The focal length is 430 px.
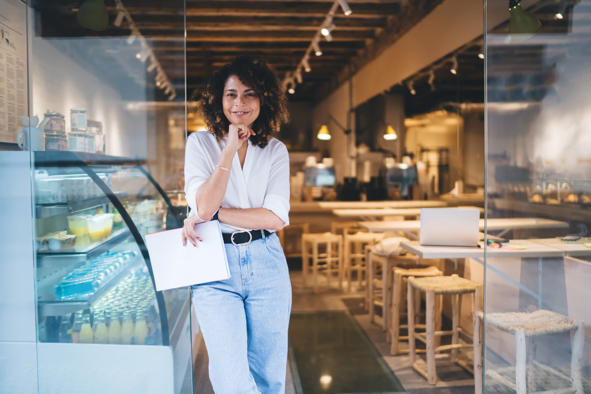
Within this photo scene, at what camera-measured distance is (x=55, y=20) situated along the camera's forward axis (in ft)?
6.59

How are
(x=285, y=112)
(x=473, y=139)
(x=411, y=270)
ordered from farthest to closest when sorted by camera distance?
(x=473, y=139) → (x=411, y=270) → (x=285, y=112)

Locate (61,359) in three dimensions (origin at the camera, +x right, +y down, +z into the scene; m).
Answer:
(-1.05, 0.73, 1.92)

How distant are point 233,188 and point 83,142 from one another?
34.2 inches

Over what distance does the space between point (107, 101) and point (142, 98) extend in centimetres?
74

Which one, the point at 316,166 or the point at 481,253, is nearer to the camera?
the point at 481,253

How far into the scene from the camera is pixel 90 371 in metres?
1.94

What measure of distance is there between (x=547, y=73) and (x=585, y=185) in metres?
0.62

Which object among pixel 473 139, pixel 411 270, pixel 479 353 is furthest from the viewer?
pixel 473 139

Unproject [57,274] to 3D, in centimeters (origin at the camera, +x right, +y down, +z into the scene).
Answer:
(-106, 34, 190)

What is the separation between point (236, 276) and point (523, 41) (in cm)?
195

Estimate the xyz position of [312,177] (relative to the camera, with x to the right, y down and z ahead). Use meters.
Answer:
(0.35, -0.39, 8.51)

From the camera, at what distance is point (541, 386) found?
2271mm

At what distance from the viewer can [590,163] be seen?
2.21m

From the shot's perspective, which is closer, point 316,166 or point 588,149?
point 588,149

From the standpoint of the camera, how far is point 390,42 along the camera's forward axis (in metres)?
5.91

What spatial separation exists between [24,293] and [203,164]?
1075 millimetres

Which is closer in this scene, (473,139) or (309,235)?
(473,139)

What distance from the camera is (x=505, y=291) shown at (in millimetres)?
2314

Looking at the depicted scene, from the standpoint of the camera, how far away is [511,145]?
7.62 feet

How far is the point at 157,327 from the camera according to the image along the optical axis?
2.09 metres

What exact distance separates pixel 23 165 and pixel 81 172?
24cm

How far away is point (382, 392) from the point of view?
106 inches
